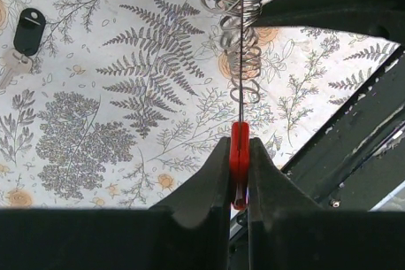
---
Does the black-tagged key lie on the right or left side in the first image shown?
left
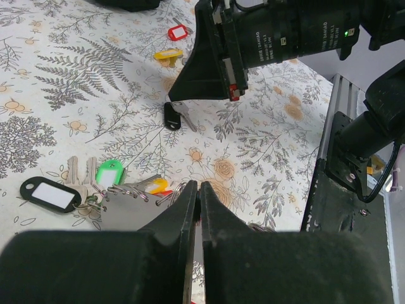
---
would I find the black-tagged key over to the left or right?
left
